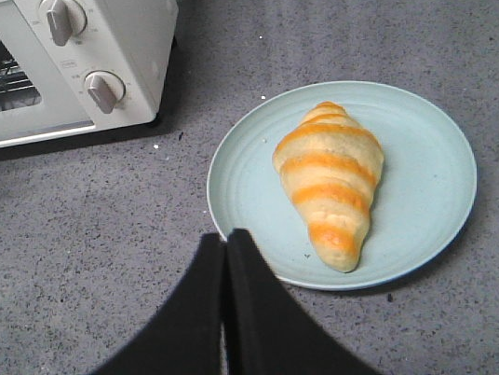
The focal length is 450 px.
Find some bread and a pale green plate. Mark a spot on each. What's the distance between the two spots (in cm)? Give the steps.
Bread: at (330, 180), depth ~ 32.1 cm
Pale green plate: at (423, 208), depth ~ 33.1 cm
Gap in the image plane ~ 7.2 cm
Depth gap = 33.1 - 32.1 = 1.0 cm
Distance = sqrt(gap in the image plane**2 + depth gap**2) = sqrt(7.2**2 + 1.0**2) = 7.3 cm
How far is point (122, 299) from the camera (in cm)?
34.9
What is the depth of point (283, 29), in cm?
54.4
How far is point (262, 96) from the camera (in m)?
0.471
